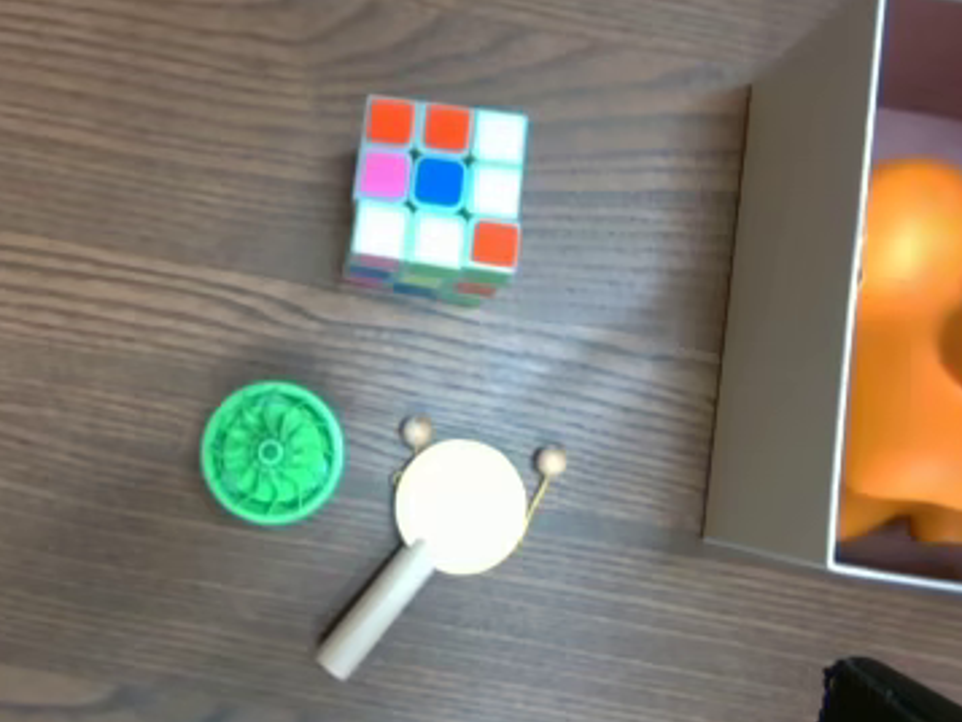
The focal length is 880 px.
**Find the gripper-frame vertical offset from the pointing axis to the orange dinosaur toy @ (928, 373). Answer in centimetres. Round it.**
5 centimetres down

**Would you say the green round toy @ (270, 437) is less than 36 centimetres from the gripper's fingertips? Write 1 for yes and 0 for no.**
1

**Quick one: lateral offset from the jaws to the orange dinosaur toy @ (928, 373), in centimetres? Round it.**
18 centimetres to the right

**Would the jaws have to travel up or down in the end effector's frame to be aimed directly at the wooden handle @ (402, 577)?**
Down

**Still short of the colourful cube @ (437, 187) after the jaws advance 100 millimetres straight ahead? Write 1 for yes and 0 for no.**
1

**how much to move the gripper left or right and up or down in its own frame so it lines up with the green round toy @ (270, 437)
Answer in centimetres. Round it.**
5 centimetres to the left and 9 centimetres down

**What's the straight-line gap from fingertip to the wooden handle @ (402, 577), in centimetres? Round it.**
About 23 centimetres

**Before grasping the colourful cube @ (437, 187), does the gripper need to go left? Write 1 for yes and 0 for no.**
0

